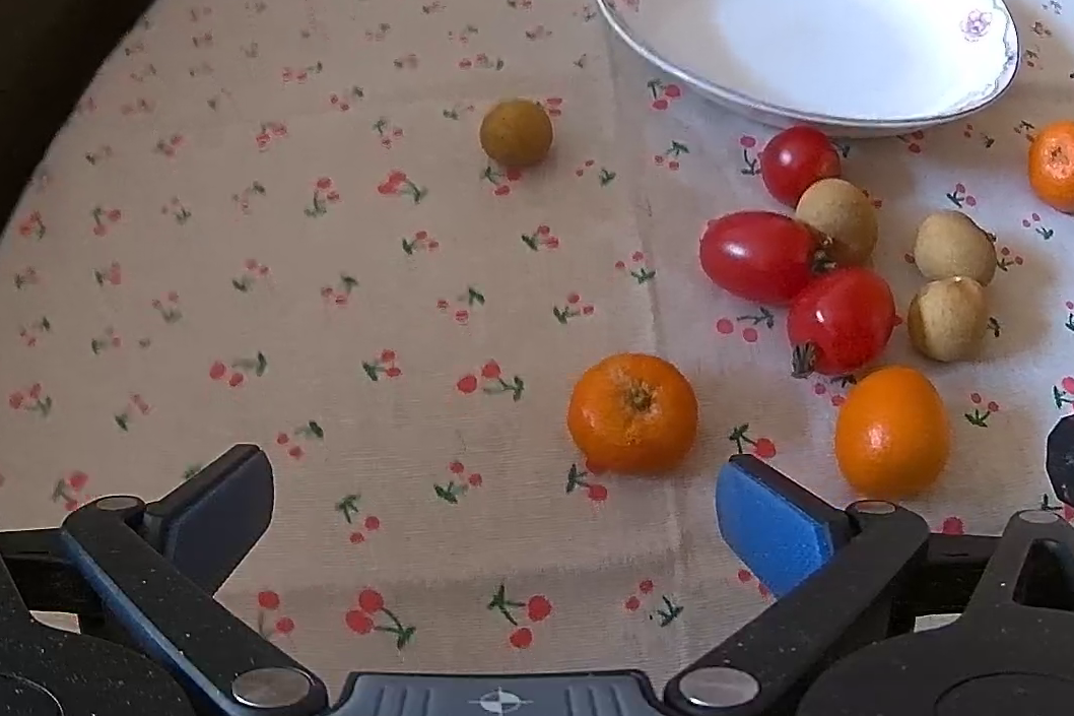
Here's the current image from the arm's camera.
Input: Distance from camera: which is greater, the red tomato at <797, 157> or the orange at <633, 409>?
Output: the red tomato
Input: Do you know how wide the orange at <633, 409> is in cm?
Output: 3.5 centimetres
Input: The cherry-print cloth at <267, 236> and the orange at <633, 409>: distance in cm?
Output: 15.1 centimetres
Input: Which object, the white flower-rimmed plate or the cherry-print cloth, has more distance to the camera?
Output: the white flower-rimmed plate
